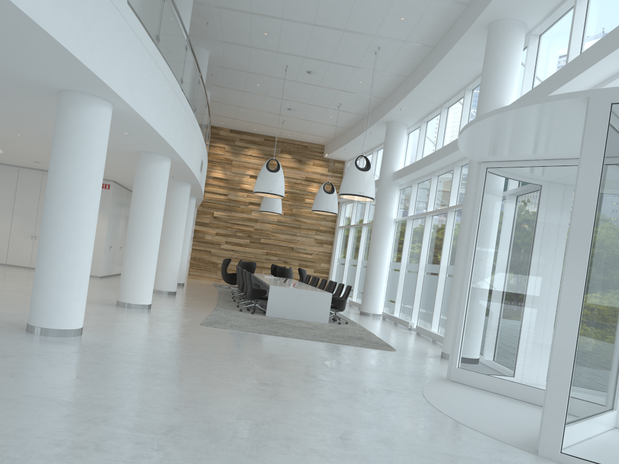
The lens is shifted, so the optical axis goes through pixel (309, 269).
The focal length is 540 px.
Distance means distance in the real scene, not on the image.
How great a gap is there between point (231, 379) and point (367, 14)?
8699 mm

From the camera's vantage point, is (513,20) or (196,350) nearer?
(196,350)

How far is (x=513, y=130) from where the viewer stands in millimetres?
5887

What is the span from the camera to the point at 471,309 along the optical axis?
24.6 ft

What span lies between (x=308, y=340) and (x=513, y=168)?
4.51m

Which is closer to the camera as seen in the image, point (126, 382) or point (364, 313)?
point (126, 382)

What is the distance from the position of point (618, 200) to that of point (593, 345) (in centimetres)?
122

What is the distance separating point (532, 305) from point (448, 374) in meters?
1.56

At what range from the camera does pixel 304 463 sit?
3.69 metres

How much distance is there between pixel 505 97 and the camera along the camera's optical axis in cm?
948

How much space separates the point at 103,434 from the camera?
3.69 metres

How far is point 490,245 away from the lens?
7.39 m

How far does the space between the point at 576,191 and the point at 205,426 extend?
3666 mm

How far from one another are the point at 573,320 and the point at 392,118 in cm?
1302

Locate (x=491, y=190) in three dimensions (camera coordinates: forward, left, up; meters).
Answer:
(7.45, -2.53, 1.10)

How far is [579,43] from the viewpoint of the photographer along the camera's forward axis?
8192 millimetres

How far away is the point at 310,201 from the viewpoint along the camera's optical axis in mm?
23873

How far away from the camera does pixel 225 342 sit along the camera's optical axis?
8.12m

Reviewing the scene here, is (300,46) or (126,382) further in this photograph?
(300,46)

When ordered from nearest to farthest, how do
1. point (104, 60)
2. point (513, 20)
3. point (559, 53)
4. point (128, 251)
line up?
point (104, 60) < point (559, 53) < point (513, 20) < point (128, 251)

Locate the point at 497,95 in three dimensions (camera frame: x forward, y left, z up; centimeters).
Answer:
(949, -332, 307)

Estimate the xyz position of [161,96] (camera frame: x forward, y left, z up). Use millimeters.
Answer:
(8429, 2334, 2708)

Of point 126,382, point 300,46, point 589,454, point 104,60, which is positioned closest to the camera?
point 589,454
